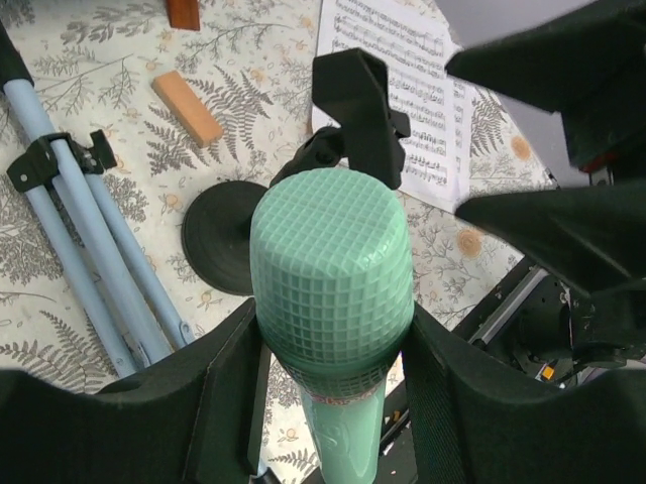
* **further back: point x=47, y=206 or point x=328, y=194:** point x=47, y=206
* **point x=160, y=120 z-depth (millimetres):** 414
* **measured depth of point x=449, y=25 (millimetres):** 664
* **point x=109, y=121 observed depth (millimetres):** 393
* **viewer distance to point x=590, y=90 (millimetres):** 220
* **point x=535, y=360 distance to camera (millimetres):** 511
